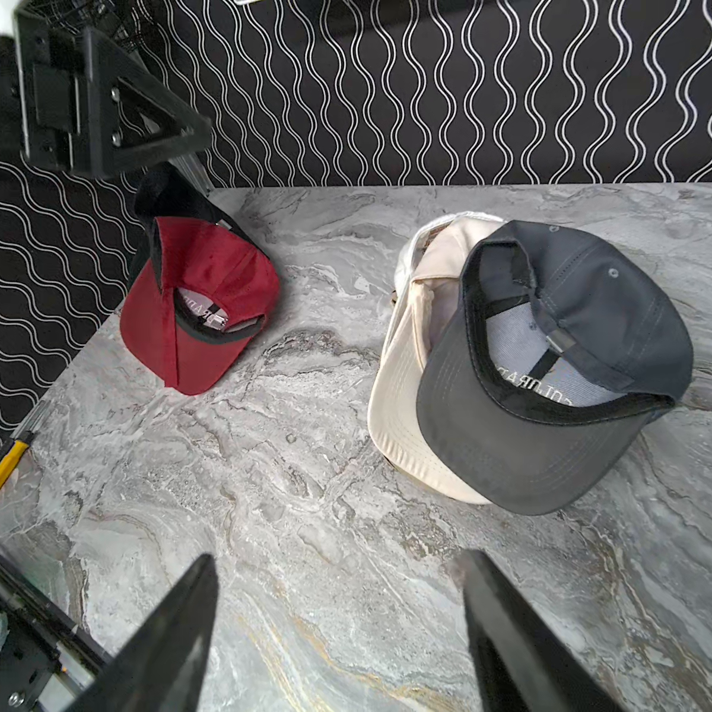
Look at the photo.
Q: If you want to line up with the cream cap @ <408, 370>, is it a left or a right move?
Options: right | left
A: right
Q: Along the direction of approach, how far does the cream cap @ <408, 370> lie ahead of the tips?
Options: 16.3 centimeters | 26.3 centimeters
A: 26.3 centimeters
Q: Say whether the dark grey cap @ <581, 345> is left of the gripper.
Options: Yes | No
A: No
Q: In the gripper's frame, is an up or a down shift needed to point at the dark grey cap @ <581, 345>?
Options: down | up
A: down
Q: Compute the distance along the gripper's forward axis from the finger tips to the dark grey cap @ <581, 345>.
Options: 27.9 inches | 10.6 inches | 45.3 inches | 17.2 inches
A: 10.6 inches
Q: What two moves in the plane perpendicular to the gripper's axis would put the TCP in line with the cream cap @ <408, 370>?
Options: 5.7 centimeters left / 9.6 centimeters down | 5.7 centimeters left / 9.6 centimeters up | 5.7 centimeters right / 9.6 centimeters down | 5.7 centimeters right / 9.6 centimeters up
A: 5.7 centimeters right / 9.6 centimeters down
